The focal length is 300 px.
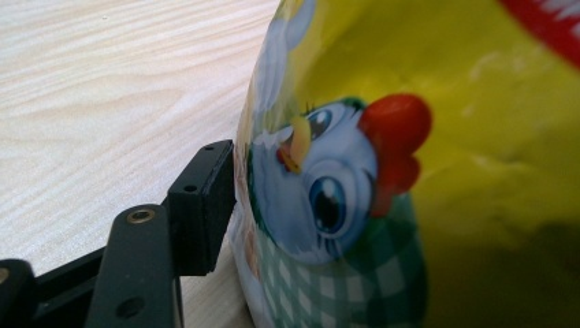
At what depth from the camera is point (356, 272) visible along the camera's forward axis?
55mm

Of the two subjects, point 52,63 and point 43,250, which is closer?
point 43,250

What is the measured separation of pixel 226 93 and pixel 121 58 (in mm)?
60

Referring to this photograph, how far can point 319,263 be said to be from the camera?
0.06m

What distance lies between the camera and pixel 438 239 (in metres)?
0.04

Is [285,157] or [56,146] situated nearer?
[285,157]

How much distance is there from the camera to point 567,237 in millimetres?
35

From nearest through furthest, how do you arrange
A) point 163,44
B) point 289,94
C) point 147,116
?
point 289,94 → point 147,116 → point 163,44

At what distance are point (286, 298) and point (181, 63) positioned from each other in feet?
0.50

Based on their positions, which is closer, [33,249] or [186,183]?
[186,183]

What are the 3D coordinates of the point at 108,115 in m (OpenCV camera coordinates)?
(-0.087, -0.023, 0.142)

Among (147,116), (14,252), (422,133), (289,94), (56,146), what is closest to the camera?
(422,133)

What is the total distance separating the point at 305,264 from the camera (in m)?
0.07

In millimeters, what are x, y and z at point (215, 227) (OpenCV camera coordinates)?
(-20, 17, 81)

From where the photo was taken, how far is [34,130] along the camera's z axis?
127 millimetres

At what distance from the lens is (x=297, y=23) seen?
0.06 m

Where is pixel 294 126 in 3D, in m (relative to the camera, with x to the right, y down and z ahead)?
(0.001, -0.008, 0.064)

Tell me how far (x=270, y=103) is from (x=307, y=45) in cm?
1.8

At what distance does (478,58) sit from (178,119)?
0.458 feet

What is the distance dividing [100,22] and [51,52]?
0.119 feet

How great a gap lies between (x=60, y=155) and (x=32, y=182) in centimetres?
1.5

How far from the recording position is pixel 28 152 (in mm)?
121

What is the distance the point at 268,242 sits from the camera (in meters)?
0.08
